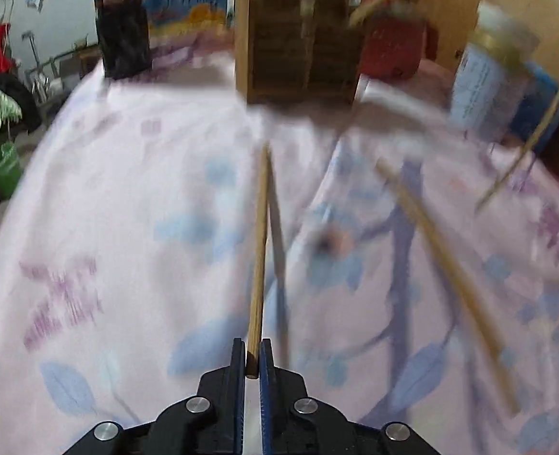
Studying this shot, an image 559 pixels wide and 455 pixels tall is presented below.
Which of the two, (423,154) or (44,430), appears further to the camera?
(423,154)

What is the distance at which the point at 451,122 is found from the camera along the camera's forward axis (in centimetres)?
40.8

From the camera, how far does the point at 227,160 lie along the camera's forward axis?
0.254m

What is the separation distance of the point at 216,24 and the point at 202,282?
1.605 feet

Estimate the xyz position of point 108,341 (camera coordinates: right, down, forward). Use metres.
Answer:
(-0.098, 0.063, 0.140)

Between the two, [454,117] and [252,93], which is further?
[454,117]

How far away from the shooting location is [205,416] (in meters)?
0.062

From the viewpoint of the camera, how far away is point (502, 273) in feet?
0.714

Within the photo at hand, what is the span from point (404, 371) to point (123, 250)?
199 mm

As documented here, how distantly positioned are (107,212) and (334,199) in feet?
0.589

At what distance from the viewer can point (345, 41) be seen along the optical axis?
0.956 ft

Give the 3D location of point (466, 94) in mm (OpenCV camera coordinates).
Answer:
(308, -229, 381)

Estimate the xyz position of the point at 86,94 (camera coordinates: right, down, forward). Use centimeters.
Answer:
(-27.1, -20.8, 33.5)

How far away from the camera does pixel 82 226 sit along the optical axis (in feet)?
0.619

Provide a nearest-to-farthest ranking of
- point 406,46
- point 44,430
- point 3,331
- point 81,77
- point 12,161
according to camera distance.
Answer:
1. point 44,430
2. point 3,331
3. point 406,46
4. point 12,161
5. point 81,77

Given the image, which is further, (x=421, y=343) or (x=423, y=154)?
(x=423, y=154)

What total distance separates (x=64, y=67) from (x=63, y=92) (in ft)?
1.399

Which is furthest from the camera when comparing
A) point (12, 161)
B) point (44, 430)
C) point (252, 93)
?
point (12, 161)

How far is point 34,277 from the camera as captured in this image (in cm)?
15.4

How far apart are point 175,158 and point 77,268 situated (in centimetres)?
13.0

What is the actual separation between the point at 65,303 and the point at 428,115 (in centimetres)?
50.4

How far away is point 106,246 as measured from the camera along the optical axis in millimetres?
181

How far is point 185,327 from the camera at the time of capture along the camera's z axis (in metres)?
0.154
